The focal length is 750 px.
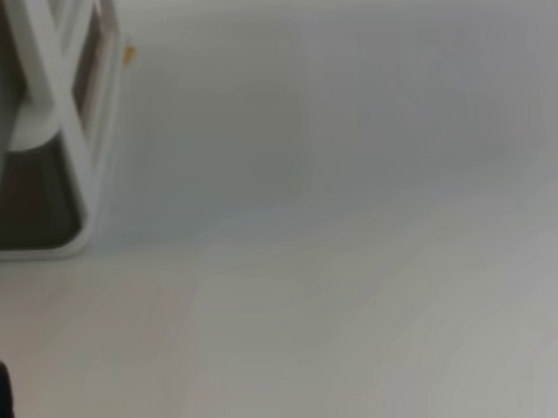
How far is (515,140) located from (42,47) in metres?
0.297

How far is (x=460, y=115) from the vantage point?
0.496 m

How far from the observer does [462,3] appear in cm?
57.6

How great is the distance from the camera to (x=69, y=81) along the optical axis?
1.195 feet

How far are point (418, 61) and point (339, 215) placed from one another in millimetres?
156

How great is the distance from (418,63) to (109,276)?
26.5 cm

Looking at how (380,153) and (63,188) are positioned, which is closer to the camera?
(63,188)

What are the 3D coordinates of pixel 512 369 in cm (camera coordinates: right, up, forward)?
(11.5, -7.8, 37.4)

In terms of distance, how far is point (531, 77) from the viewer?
0.523m

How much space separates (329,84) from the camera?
1.679 ft

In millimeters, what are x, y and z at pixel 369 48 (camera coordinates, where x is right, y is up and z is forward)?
(65, 115, 537)

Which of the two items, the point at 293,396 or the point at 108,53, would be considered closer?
the point at 293,396

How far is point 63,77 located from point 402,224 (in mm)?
202

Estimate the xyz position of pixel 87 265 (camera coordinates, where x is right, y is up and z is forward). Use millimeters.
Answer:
(-104, -30, 411)

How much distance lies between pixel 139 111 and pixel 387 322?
0.215 m

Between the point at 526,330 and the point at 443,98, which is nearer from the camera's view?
the point at 526,330

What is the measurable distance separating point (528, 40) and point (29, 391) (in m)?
0.412

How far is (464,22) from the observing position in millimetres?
560

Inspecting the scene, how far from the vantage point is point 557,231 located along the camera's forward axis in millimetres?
432

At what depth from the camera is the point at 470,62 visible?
1.742 feet

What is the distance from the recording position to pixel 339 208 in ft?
1.446
